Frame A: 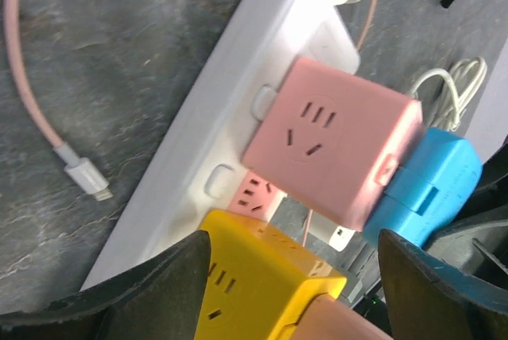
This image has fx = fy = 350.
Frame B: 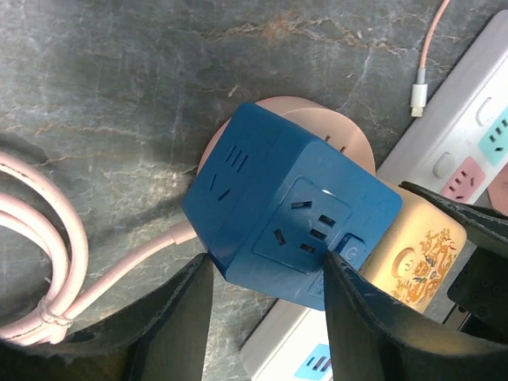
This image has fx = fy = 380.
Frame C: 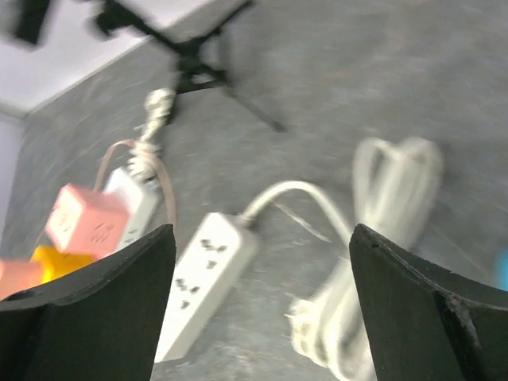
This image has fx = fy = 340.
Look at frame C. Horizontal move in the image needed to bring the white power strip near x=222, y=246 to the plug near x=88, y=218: left.
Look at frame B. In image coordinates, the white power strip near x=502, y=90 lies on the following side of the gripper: right.
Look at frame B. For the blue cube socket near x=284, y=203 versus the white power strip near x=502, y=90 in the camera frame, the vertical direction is down.
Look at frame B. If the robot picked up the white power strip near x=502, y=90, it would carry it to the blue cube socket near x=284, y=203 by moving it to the left in the frame.
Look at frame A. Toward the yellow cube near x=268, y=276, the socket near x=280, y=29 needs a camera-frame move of 0 centimeters left, 11 centimeters down and 1 centimeter back.
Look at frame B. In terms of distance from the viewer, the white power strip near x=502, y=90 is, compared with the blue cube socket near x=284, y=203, farther.
